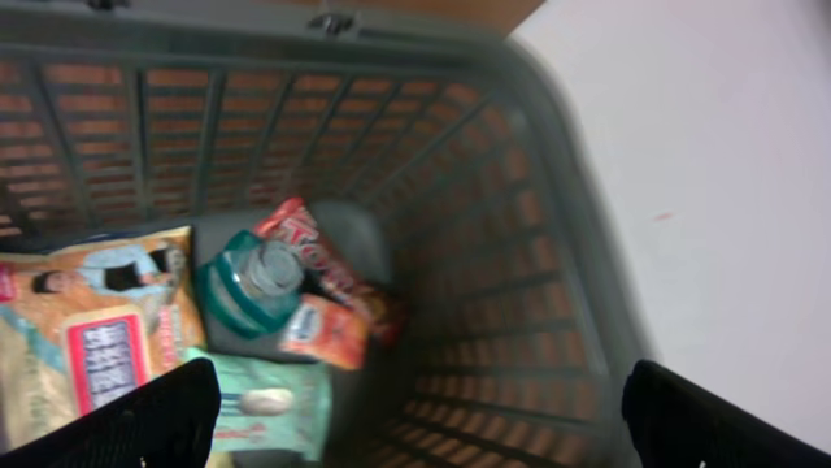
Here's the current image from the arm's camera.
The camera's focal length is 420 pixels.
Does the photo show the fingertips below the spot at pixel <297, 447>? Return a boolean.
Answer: false
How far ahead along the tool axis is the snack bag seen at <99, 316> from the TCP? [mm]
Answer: ~171 millimetres
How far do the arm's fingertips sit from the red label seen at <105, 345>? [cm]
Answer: ~30.6 centimetres
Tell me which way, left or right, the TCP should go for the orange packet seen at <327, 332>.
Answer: left
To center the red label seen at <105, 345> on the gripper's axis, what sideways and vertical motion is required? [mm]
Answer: left: 224 millimetres; down: 131 millimetres
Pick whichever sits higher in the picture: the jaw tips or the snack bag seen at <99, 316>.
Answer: the snack bag seen at <99, 316>
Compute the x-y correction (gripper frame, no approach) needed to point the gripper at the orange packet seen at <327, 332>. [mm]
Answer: left: 84 millimetres; down: 181 millimetres
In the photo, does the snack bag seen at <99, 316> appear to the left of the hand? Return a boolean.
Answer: true
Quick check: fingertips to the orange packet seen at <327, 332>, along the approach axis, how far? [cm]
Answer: ~24.0 centimetres
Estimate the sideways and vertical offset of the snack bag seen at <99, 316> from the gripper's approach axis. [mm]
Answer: left: 228 millimetres; down: 112 millimetres
